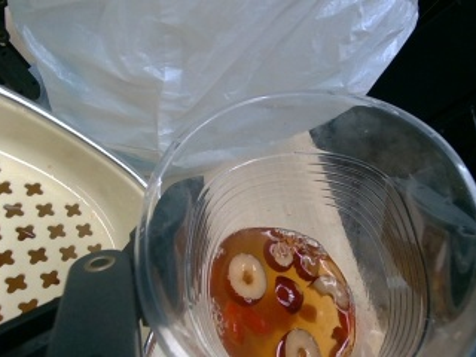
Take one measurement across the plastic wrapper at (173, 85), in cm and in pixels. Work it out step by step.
True span ≈ 22.1 cm
Edge pixels: (45, 85), (371, 85)
Span in the image = 371 − 45 = 326 px
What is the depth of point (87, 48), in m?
0.188
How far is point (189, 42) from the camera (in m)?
0.170
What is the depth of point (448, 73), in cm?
141.4
